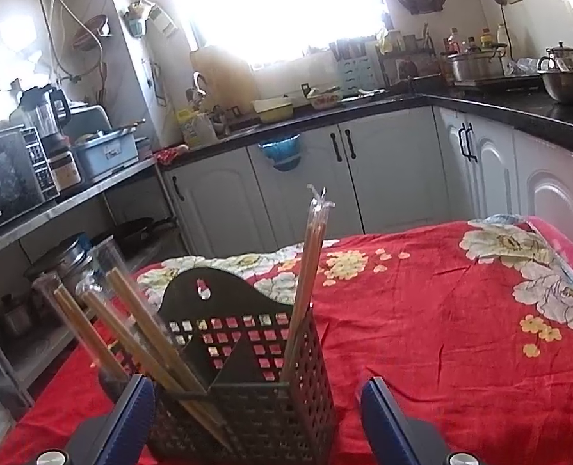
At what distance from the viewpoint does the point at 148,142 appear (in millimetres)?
1857

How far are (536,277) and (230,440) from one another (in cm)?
39.9

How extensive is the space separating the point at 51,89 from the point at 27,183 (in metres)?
0.411

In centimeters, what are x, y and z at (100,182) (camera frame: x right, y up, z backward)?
(-69.1, 20.5, -135.6)

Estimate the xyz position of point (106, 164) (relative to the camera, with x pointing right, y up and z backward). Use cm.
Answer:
(-72.8, 29.7, -148.4)

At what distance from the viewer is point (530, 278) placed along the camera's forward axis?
1.373 ft

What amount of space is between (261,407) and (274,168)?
151.8cm

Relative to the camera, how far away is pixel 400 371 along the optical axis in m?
0.342

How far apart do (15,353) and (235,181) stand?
116.1 cm

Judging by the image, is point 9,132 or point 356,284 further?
point 9,132

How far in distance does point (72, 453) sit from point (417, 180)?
1.701 metres

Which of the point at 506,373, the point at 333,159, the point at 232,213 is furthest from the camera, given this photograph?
the point at 232,213

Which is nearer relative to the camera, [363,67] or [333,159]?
[333,159]

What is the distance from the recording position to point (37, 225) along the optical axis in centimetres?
99.7

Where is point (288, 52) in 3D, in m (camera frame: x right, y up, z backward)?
(0.026, 1.034, -2.088)

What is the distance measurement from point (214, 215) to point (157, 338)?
159.4 centimetres

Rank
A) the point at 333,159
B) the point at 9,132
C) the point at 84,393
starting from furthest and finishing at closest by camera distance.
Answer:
the point at 333,159
the point at 9,132
the point at 84,393

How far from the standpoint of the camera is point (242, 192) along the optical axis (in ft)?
5.811

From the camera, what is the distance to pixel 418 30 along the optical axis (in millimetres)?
1846

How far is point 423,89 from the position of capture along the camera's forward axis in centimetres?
173.9

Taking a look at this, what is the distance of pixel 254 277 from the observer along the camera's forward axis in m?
0.599

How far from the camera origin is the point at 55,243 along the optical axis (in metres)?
1.488
